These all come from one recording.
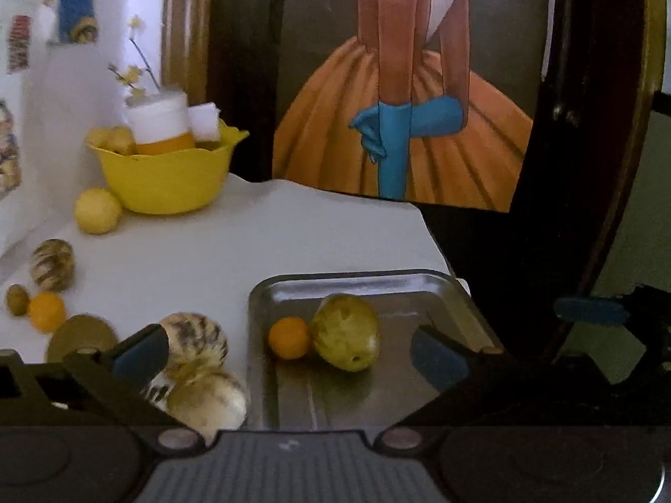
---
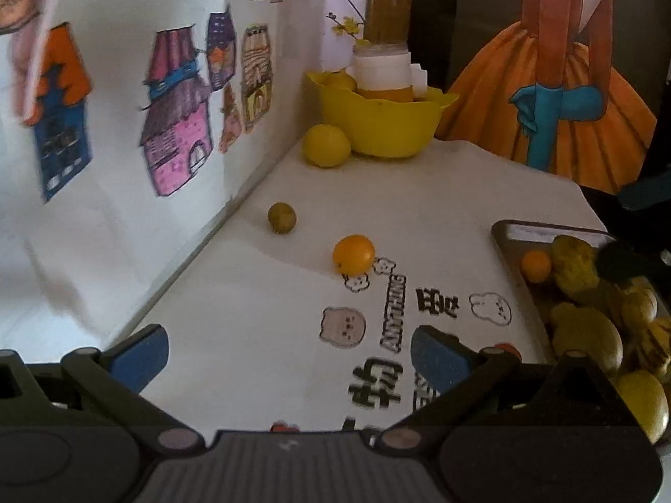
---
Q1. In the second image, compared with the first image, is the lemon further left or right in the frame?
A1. Right.

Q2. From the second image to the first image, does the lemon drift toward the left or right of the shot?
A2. Left.

